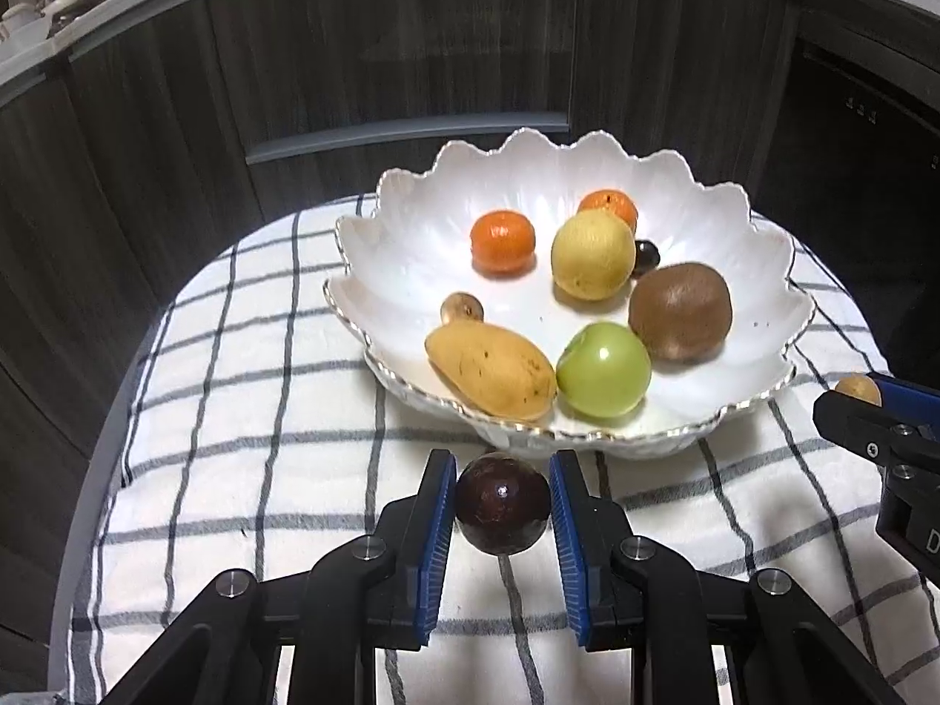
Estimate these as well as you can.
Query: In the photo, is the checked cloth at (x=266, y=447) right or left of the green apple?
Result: Left.
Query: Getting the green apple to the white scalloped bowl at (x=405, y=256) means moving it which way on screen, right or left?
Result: Left.
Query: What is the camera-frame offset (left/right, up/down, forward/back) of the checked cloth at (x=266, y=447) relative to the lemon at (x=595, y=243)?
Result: 19.1 centimeters to the left, 11.9 centimeters down and 2.9 centimeters back.
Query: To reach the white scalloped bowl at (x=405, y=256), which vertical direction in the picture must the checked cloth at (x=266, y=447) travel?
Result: Up.
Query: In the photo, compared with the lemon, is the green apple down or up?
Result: Down.
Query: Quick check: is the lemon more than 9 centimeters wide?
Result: No.
